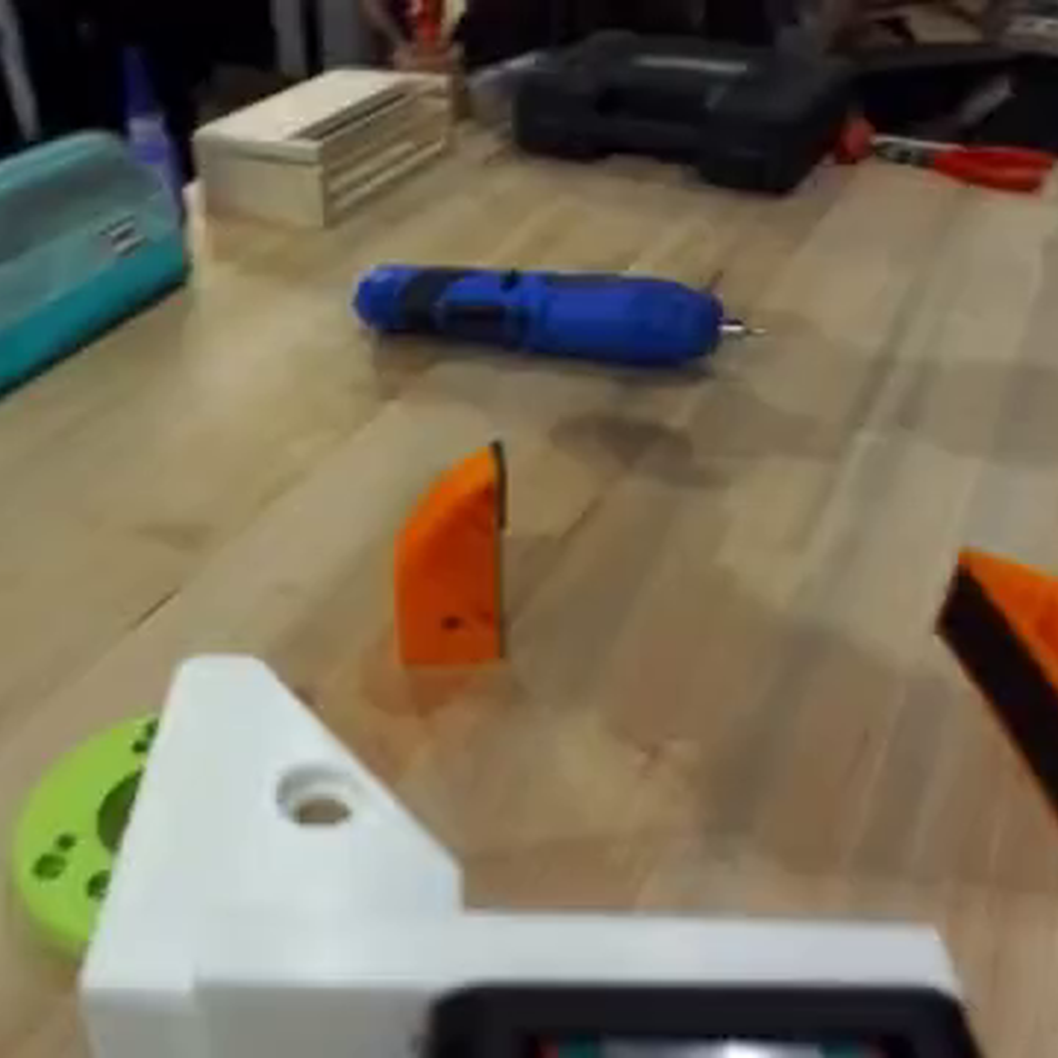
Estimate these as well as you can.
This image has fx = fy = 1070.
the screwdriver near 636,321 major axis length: 22.6 cm
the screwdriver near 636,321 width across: 4.3 cm
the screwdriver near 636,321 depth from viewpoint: 56.9 cm
